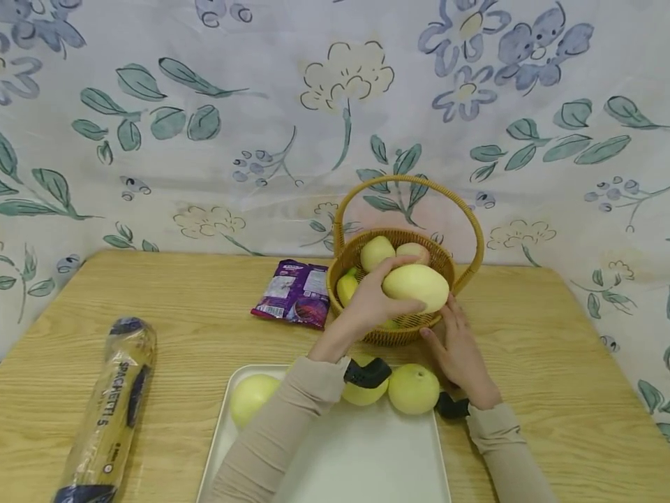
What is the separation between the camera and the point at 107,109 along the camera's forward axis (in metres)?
0.49

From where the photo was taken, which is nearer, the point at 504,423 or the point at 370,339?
the point at 504,423

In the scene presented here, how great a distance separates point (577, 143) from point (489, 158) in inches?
5.23

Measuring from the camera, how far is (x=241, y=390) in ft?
1.48

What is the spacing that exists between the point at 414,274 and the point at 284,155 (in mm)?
303

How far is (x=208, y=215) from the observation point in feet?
2.10

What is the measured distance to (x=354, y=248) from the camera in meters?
0.66

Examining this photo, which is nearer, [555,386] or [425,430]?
[425,430]

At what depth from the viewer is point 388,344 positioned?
0.56 meters

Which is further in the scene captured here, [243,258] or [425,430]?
[243,258]

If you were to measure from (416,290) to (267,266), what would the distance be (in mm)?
374

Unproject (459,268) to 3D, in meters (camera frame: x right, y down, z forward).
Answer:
(0.231, 0.035, 0.602)

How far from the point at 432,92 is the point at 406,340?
0.43 metres

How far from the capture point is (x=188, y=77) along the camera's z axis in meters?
0.45

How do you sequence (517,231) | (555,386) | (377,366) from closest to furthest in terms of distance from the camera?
(377,366) → (555,386) → (517,231)

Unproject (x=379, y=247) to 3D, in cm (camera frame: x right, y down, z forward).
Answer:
(8.9, -0.9, 65.4)

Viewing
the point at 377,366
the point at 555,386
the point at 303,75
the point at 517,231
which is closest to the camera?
the point at 377,366

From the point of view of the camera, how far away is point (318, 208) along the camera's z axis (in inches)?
25.09

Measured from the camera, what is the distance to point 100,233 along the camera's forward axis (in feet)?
2.22

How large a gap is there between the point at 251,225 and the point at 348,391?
382 mm

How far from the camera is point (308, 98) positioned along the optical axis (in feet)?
1.56

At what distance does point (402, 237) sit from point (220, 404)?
45.3 centimetres

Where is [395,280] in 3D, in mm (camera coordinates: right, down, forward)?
(79, 41, 422)
